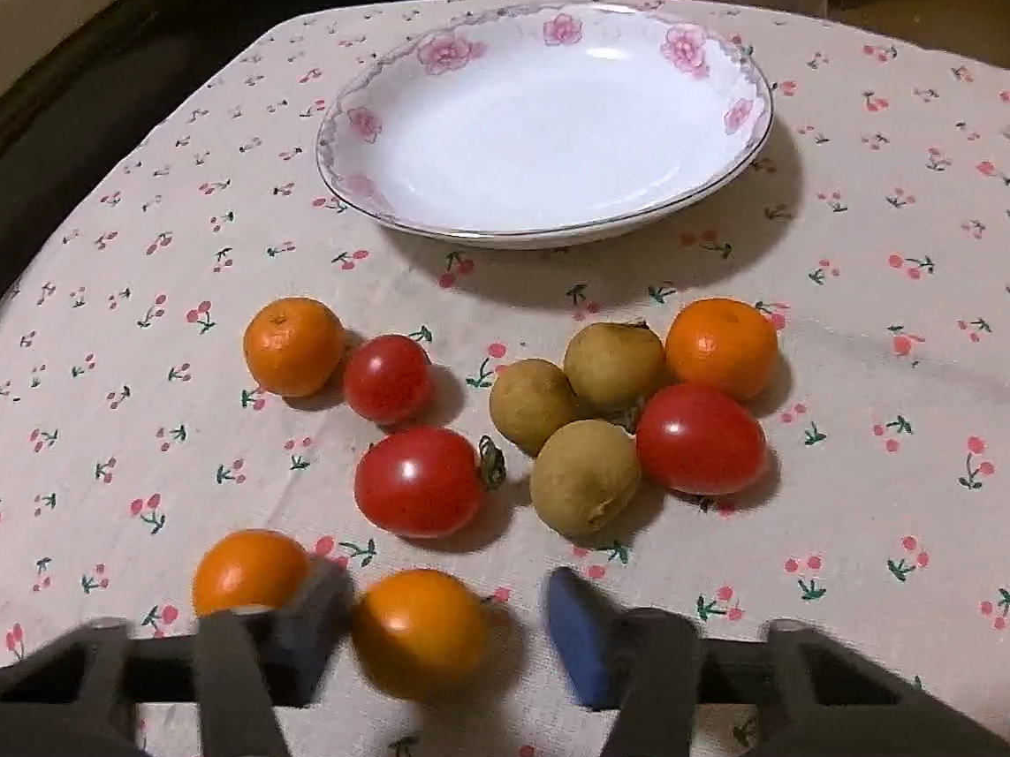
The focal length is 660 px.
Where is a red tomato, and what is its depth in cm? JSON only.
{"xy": [694, 441], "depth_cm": 16.1}
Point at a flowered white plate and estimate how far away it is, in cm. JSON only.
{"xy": [542, 122], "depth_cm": 27.1}
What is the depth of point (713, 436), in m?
0.159
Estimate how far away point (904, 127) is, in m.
0.226
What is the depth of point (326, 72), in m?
0.363
